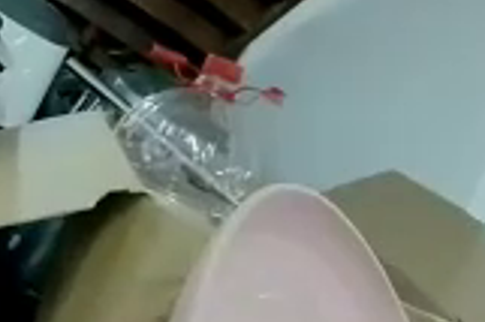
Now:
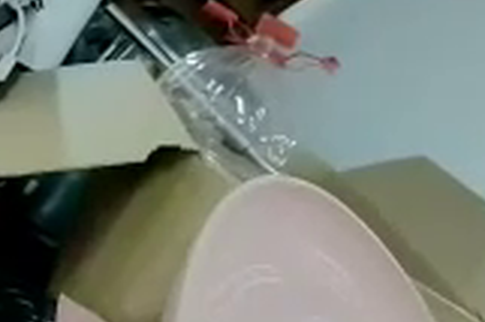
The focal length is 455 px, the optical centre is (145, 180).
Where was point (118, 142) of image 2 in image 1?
[70, 192]
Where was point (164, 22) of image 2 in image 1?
[129, 69]
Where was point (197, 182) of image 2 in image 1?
[151, 222]
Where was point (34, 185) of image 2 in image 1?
[17, 239]
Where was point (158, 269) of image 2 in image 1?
[122, 310]
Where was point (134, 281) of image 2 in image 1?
out of view
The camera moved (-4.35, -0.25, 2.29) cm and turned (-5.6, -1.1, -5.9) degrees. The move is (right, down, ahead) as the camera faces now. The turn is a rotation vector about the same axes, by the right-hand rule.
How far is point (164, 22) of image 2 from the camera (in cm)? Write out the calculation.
Same point in image 1: (129, 69)
Lens distortion: too large to triangulate
Depth ≈ 153.4 cm
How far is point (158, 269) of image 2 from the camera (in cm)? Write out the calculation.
Same point in image 1: (122, 310)
Lens distortion: small
Corrected for the turn = (122, 310) rotated by (5.6, 1.1, 5.9) degrees = (120, 261)
Shift in x = 120 - 158 = -38 px
Pixels from centre = 120 - 145 = -25 px
Depth = (focal length * move right - pixels from centre * move ahead) / shift = (455 * (-4.35) - (-25) * 2.29) / (-38) = (-1979.25 - (-57.25)) / (-38) = -1922 / (-38) = 50.6 cm
